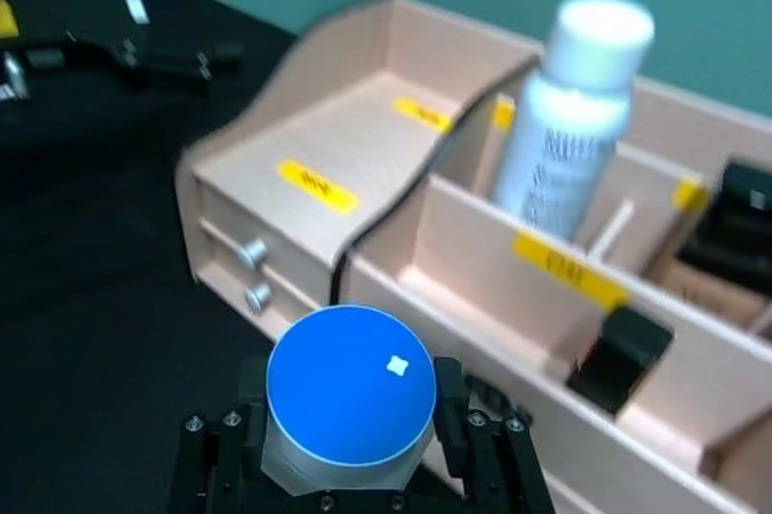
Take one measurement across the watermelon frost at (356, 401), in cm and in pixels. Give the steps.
True size ≈ 4.5 cm
Edges: (266, 397), (434, 406)
Size in the image = √((434 - 266)² + (406 - 397)²) = 168 px
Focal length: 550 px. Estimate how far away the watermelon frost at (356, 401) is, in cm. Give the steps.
Distance = focal length · true size / size in the image = 550 · 4.5 / 168 = 14.7 cm
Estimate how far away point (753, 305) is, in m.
0.213
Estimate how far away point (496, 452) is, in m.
0.133
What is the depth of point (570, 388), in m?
0.198
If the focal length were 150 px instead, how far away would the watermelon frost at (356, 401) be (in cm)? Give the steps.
Distance = focal length · true size / size in the image = 150 · 4.5 / 168 = 4.0 cm
